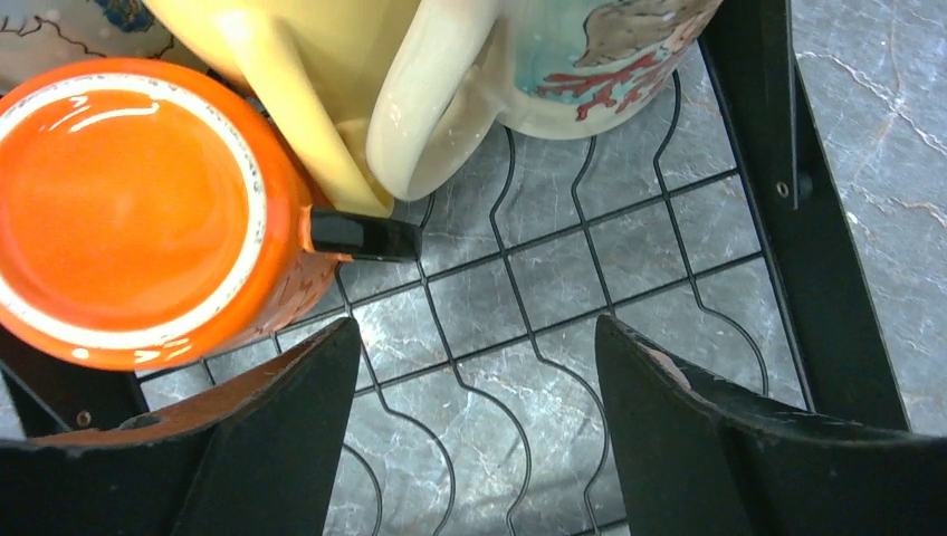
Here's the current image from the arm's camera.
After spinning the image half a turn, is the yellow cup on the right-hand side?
yes
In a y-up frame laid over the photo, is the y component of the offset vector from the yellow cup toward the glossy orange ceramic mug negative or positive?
negative
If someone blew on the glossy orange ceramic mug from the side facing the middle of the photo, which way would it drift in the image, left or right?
left
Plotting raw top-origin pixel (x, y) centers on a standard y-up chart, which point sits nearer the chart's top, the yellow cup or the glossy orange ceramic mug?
the glossy orange ceramic mug
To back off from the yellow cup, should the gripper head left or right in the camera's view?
right
